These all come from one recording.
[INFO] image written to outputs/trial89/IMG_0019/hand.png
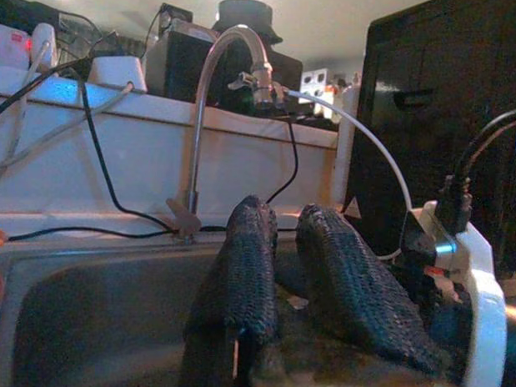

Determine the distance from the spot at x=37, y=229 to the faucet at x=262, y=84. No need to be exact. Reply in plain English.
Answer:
The direct distance between the spot at x=37, y=229 and the faucet at x=262, y=84 works out to 37 cm.
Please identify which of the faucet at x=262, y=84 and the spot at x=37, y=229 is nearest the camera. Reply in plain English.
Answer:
Between the faucet at x=262, y=84 and the spot at x=37, y=229, the one that comes first in depth is the faucet at x=262, y=84.
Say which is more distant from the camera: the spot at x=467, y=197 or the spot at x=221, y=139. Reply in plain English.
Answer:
Of the spot at x=467, y=197 and the spot at x=221, y=139, the one farther from the camera is the spot at x=221, y=139.
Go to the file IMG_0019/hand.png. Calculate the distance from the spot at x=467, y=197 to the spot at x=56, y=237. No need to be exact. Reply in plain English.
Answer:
The segment joining the spot at x=467, y=197 and the spot at x=56, y=237 has a length of 51 cm.
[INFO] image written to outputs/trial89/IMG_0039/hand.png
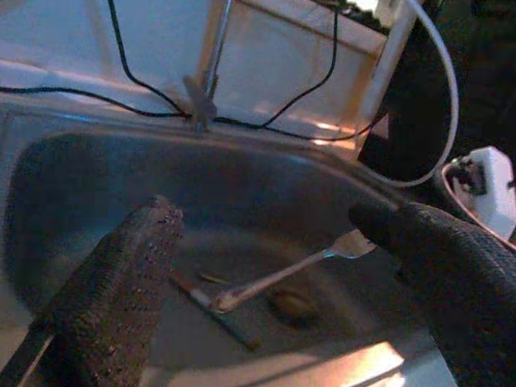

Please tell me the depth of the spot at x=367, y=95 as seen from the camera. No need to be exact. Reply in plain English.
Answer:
The spot at x=367, y=95 has a depth from the camera of 64 cm.
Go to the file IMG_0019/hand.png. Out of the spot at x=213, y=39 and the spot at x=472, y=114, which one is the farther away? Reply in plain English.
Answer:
Of the spot at x=213, y=39 and the spot at x=472, y=114, the one sitting further away is the spot at x=213, y=39.
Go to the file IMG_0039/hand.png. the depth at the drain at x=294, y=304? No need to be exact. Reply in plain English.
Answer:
The photo places the drain at x=294, y=304 at a depth of 51 cm.
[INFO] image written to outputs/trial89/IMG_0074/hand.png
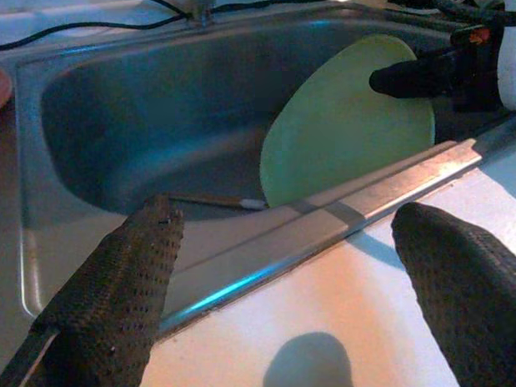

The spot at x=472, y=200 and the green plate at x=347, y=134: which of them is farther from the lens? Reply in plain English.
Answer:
Looking at the spot at x=472, y=200 and the green plate at x=347, y=134, the one further back is the green plate at x=347, y=134.
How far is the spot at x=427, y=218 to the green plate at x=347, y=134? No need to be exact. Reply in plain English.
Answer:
The 3D distance between the spot at x=427, y=218 and the green plate at x=347, y=134 comes to 26 cm.
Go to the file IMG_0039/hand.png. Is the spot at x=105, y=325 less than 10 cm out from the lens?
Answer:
Yes.
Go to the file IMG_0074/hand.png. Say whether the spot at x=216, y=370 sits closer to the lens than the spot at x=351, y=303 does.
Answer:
Yes.
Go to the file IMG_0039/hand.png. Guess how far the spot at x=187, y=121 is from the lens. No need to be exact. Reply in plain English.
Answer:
The range from the camera to the spot at x=187, y=121 is 53 cm.
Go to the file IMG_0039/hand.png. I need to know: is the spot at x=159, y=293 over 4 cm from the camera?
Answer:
Yes.
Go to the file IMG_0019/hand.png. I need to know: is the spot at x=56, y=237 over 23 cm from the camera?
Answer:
Yes.
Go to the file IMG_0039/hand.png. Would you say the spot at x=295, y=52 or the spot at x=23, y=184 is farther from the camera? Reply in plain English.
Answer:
Between the spot at x=295, y=52 and the spot at x=23, y=184, the greater distance from the camera belongs to the spot at x=295, y=52.
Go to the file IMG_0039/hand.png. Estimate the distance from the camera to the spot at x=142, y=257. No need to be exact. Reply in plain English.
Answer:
Measured from the camera, the spot at x=142, y=257 is 7 cm away.
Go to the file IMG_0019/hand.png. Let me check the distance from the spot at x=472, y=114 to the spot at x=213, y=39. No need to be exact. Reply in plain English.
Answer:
The straight-line distance between the spot at x=472, y=114 and the spot at x=213, y=39 is 46 cm.
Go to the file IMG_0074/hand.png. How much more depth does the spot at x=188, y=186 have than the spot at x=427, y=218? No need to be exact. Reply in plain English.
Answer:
From the viewpoint, the spot at x=188, y=186 is farther than the spot at x=427, y=218 by approximately 38 cm.
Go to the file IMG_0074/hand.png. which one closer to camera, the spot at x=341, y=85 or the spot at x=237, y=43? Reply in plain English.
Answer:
Between the spot at x=341, y=85 and the spot at x=237, y=43, the one more in the foreground is the spot at x=341, y=85.
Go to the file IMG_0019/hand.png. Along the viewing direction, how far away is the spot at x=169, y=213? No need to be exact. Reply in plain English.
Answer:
The spot at x=169, y=213 is at a depth of 58 cm.
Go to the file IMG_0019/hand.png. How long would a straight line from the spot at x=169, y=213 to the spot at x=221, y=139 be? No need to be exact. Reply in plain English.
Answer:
The estimated distance from the spot at x=221, y=139 to the spot at x=169, y=213 is 16 cm.
